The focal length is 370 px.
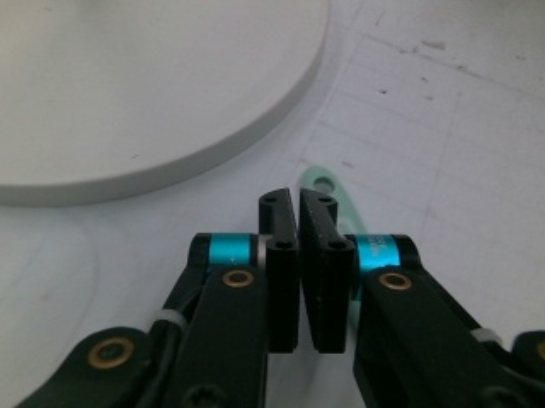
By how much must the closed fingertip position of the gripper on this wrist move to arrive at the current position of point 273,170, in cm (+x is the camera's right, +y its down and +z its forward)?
(-0.5, -1.9, 1.9)

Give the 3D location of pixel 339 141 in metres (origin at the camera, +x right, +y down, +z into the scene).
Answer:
(0.025, -0.024, 0.142)

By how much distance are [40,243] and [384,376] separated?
0.340ft

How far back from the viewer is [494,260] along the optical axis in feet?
0.41

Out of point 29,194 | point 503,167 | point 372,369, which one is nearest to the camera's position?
point 372,369

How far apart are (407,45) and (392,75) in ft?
0.08

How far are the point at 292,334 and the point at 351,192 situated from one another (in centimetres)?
6.5

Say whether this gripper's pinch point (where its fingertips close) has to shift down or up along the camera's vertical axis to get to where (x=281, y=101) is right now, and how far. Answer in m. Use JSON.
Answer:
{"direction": "up", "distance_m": 0.045}

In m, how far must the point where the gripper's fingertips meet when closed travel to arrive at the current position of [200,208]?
0.03

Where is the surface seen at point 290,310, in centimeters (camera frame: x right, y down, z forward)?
(0.4, 2.3, 7.9)

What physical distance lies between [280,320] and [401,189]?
0.08 m

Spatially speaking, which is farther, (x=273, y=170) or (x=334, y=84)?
(x=334, y=84)

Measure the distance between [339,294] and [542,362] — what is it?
0.04 meters

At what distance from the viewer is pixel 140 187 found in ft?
0.39

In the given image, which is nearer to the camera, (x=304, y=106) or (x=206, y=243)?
(x=206, y=243)

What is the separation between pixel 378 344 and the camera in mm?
67

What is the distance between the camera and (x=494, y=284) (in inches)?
4.76

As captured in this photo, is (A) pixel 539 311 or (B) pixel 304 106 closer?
(A) pixel 539 311

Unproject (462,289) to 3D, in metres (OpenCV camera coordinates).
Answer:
(0.060, 0.027, 0.119)

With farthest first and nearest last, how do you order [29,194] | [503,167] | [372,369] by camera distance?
[503,167], [29,194], [372,369]

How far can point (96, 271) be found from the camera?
109 millimetres

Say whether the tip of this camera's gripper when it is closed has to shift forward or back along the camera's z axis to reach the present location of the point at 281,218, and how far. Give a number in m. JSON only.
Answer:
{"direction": "back", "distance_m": 0.026}

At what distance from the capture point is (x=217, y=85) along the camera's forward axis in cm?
13.4

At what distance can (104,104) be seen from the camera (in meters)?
0.12

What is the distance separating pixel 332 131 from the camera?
14.4 cm

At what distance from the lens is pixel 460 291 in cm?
11.9

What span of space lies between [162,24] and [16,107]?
0.208 feet
